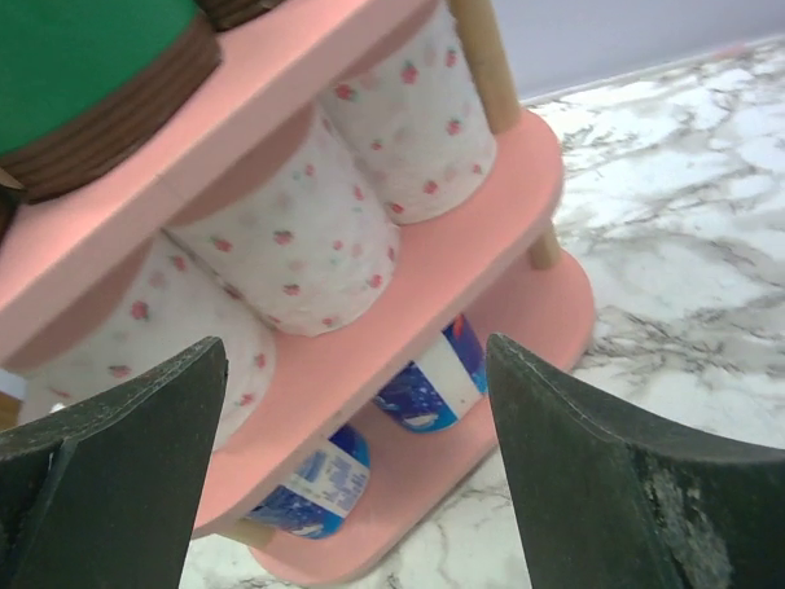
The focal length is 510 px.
What's the remaining forward stroke to the wooden post at (469, 0)? Round it.
=> Roughly 24 centimeters.
So is the wooden post at (469, 0) left of the fingers, or right of them?
=> Right, I think.
